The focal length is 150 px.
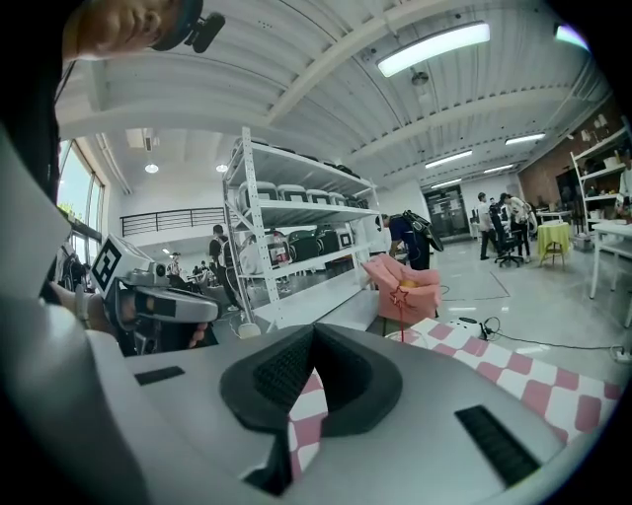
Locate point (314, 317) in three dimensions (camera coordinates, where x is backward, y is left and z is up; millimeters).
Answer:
(-975, 9, -456)

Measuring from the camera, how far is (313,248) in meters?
1.281

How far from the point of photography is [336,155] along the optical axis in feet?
9.029

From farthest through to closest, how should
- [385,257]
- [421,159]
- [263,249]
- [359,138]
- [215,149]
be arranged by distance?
[215,149], [421,159], [359,138], [385,257], [263,249]

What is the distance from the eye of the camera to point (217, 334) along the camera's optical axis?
1.667 m

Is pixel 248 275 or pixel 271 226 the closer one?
pixel 248 275

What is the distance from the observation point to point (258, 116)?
1.443 metres

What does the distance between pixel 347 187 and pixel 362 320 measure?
5.809 feet

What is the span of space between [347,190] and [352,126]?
3.848 ft

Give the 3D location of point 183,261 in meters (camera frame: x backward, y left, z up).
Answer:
(-5.128, 5.682, -0.465)

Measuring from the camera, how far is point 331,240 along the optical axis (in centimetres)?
145.7

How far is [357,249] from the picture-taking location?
1557 mm

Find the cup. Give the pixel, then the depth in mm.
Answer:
[400,336], 424 mm

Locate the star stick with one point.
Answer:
(400, 303)

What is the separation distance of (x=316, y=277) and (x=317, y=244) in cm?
347.2

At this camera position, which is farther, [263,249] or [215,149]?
[215,149]

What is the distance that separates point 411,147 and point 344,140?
1.741 metres

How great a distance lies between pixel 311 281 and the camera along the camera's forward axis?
441.0cm

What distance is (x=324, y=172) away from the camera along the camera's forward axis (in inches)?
56.06
